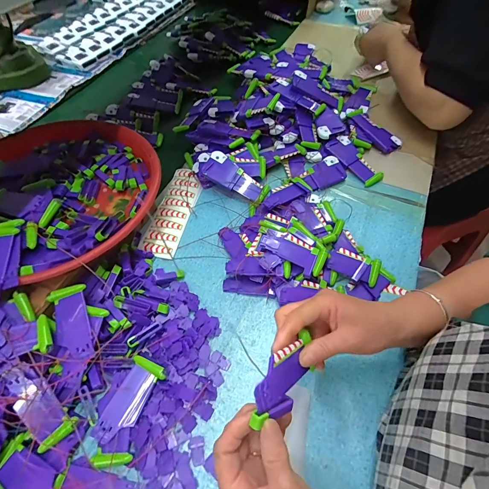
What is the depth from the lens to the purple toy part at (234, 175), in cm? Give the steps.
Edge pixels: (196, 159), (268, 191)
Physical size across the view ~ 13.6 cm
Apparent size = sqrt((268 - 196)**2 + (191 - 159)**2) = 79 px
Focal length ~ 310 px
Depth = focal length * physical size / apparent size = 310 * 13.6 / 79 = 53.4 cm
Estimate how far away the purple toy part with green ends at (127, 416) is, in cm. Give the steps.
Edge pixels: (147, 358), (101, 468)
Physical size across the view ~ 13.1 cm
Apparent size = sqrt((147 - 101)**2 + (468 - 358)**2) = 119 px
Depth = focal length * physical size / apparent size = 310 * 13.1 / 119 = 34.1 cm
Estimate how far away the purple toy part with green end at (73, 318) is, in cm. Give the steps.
Edge pixels: (65, 287), (76, 360)
Physical size across the view ~ 8.6 cm
Apparent size = sqrt((76 - 65)**2 + (360 - 287)**2) = 74 px
Depth = focal length * physical size / apparent size = 310 * 8.6 / 74 = 36.0 cm
